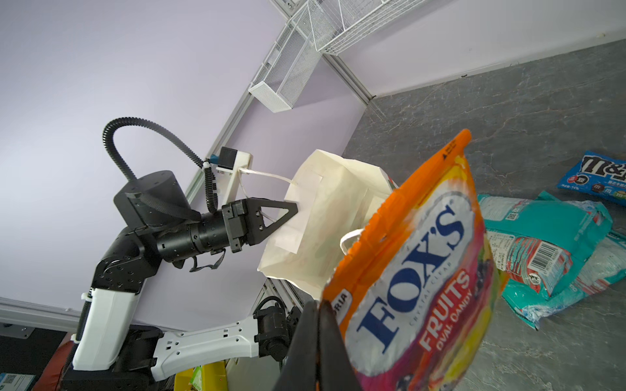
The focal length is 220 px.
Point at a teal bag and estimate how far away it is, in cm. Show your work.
Location: (544, 235)
Endpoints: (539, 294), (545, 199)
Size in pixels = √((545 - 539)² + (294 - 199)²) = 95 px
Real size ≈ 12.3 cm
Depth = focal length × real size / size in pixels = 220 × 12.3 / 95 = 28.5 cm
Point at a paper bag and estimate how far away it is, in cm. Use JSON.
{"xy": [340, 189], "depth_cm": 36.4}
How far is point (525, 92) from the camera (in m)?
0.433
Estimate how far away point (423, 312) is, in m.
0.111
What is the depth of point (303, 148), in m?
0.814
